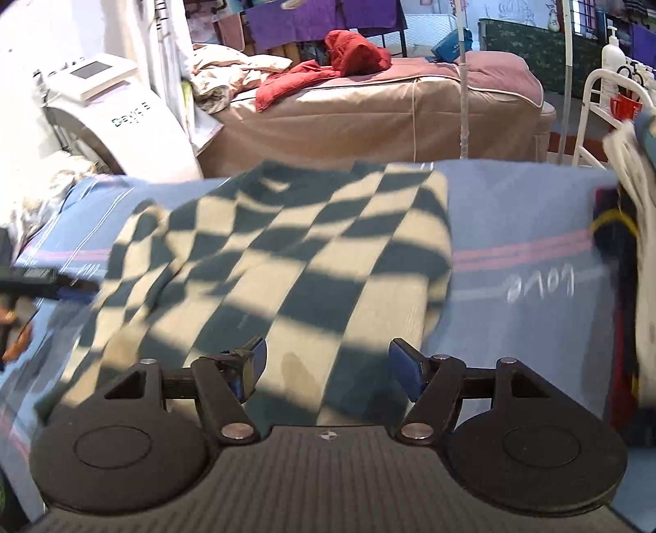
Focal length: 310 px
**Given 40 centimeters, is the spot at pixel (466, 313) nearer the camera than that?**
yep

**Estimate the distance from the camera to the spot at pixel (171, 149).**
98.6 centimeters

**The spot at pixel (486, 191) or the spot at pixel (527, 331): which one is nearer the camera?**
the spot at pixel (527, 331)

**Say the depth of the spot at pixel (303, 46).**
161.7 centimeters

